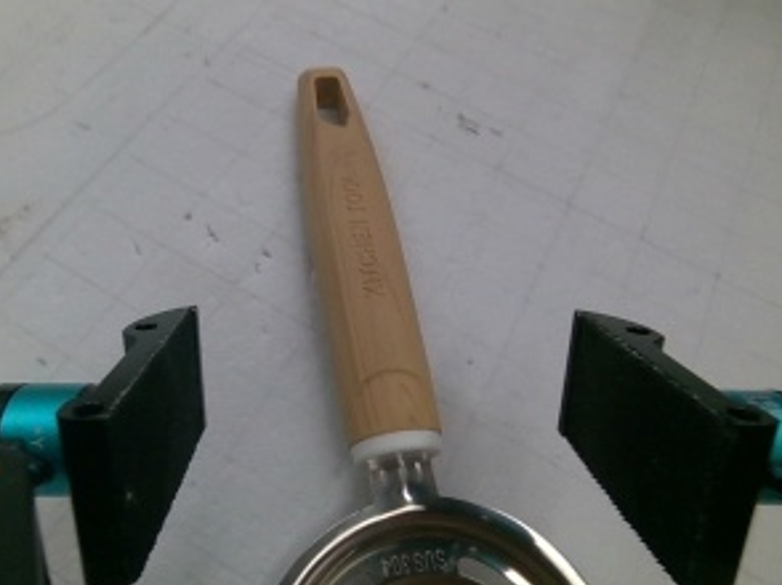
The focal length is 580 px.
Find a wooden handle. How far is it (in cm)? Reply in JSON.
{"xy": [384, 378], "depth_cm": 12.7}
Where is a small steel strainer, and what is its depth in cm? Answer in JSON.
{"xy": [432, 565], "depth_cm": 12.0}
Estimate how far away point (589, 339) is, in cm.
9.6
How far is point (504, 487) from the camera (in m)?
0.139
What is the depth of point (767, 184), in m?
0.191
